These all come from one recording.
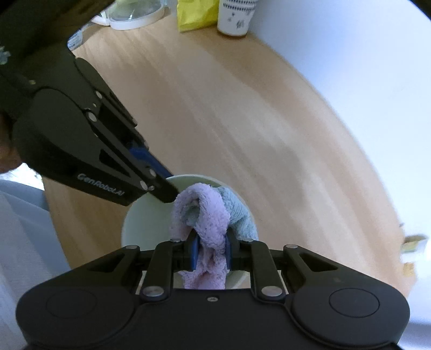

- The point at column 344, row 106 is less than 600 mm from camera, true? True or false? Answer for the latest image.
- True.
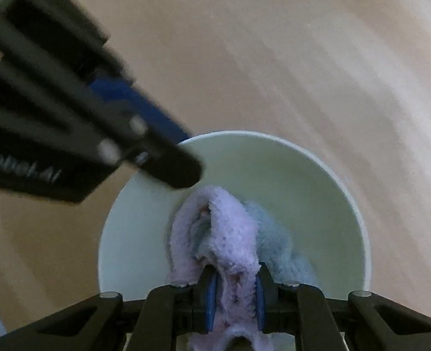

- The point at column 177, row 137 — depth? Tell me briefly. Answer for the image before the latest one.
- Roughly 294 mm.
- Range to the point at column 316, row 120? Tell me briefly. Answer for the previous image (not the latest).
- The point at column 316, row 120 sits about 330 mm away.
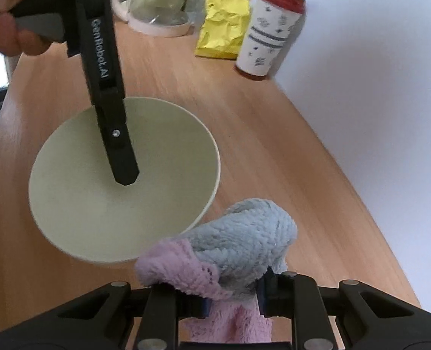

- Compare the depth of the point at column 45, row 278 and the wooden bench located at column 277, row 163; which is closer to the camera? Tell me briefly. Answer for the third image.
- I'd say the point at column 45, row 278.
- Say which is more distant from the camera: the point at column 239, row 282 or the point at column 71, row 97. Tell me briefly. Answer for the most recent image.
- It would be the point at column 71, row 97.
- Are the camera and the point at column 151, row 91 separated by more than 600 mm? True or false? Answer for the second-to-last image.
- False.
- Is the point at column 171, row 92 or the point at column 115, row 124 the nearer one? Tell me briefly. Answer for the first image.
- The point at column 115, row 124 is closest.
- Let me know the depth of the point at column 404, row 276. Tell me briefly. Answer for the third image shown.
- It's roughly 314 mm from the lens.
